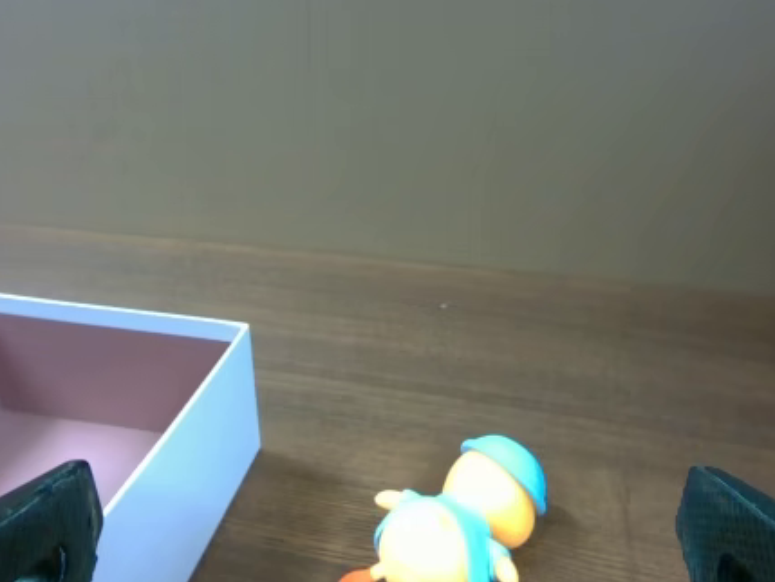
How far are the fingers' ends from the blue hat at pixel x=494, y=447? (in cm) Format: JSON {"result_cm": 23.0}
